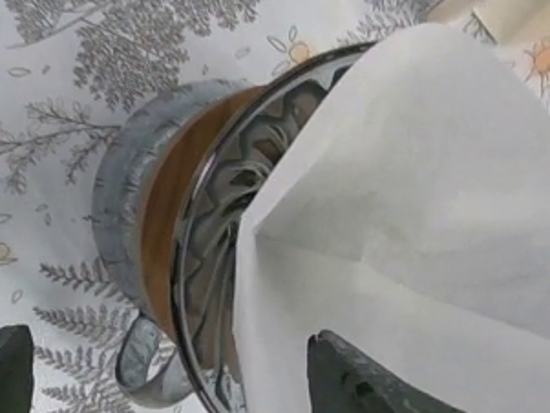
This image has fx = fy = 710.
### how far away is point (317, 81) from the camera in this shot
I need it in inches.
Around 6.5 in.

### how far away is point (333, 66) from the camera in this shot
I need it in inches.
Around 6.5 in.

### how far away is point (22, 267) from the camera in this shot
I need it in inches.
Around 11.8 in.

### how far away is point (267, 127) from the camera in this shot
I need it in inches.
Around 6.4 in.

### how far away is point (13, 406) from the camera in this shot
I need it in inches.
Around 5.0 in.

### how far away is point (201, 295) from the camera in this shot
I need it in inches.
Around 6.4 in.

